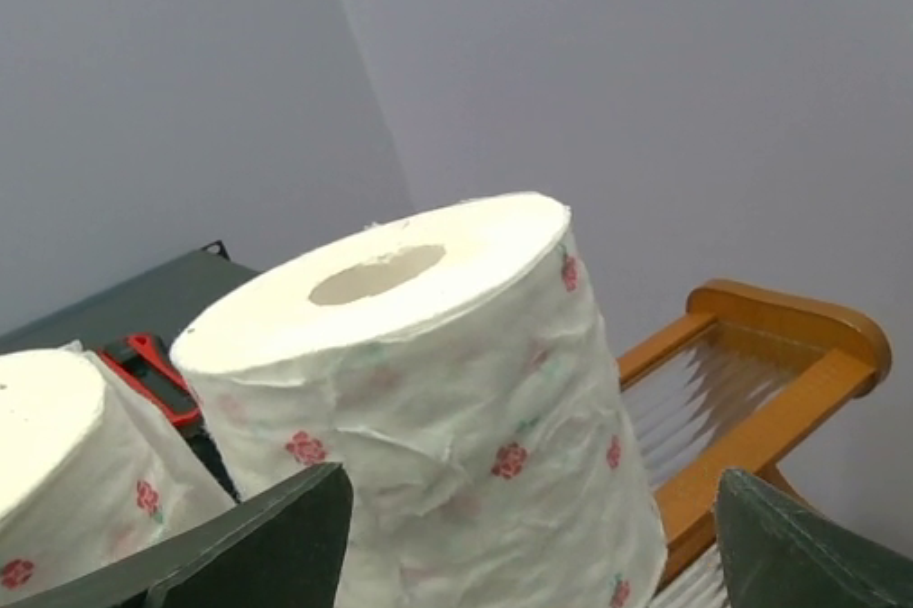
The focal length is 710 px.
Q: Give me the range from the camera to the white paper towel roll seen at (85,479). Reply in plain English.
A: The white paper towel roll seen at (85,479) lies at roughly 15.1 centimeters from the camera.
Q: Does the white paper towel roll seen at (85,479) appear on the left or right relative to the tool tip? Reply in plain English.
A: For alignment with the white paper towel roll seen at (85,479), the direction of travel is left.
